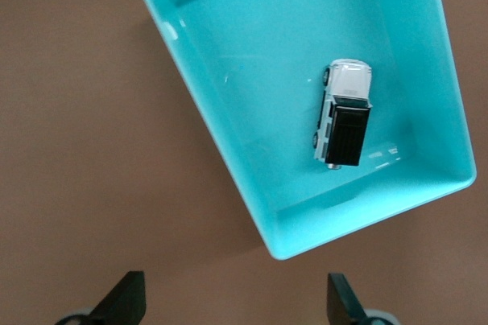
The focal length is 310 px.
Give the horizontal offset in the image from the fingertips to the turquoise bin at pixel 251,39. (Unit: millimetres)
4mm to the right.
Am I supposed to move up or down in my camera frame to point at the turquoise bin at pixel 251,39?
Up.
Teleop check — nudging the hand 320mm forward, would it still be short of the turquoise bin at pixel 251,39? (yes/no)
No.
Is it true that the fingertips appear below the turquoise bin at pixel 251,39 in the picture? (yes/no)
Yes.
